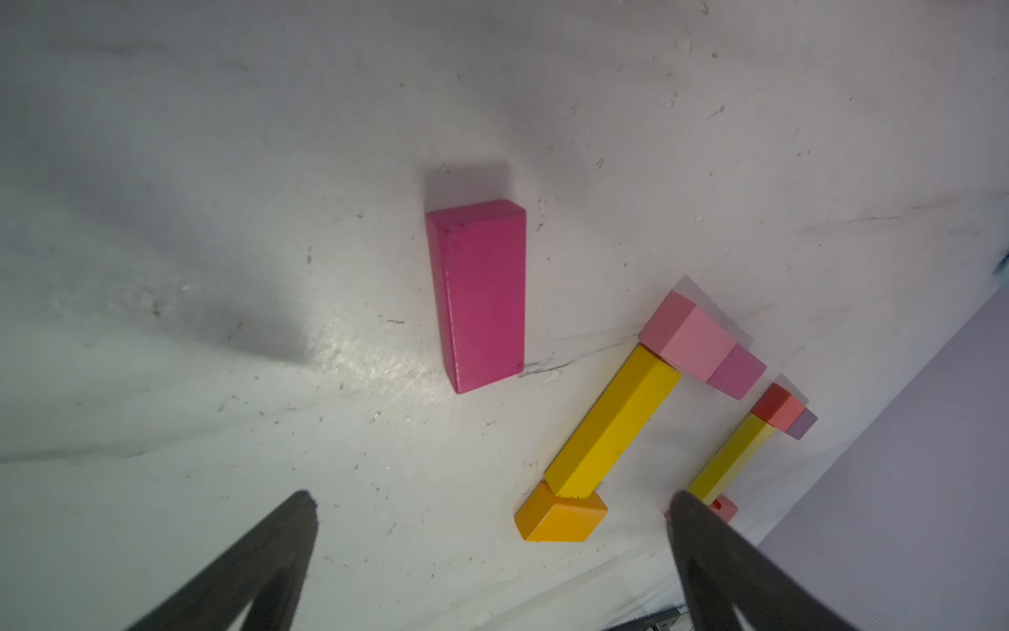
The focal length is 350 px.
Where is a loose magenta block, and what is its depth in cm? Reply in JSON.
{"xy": [479, 295], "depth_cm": 11.3}
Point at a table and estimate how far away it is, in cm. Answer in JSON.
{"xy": [219, 164], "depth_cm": 8.4}
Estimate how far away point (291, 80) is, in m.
0.083
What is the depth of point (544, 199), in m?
0.126
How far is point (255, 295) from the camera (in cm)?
10.0
